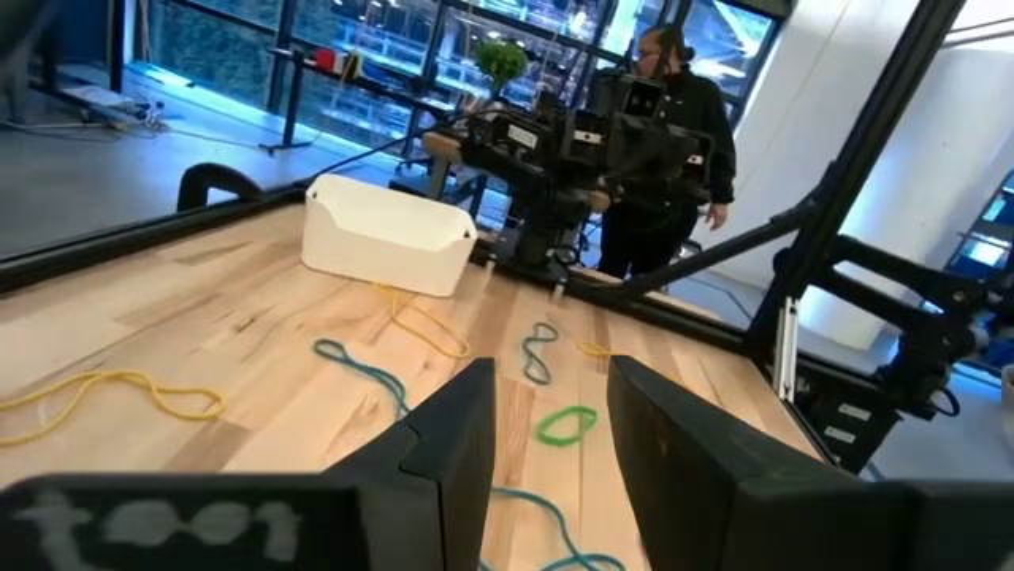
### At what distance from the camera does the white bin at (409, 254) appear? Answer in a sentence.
By my estimate, the white bin at (409, 254) is 22.9 inches from the camera.

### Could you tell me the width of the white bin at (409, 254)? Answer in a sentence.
Edge to edge, the white bin at (409, 254) spans 7.2 inches.

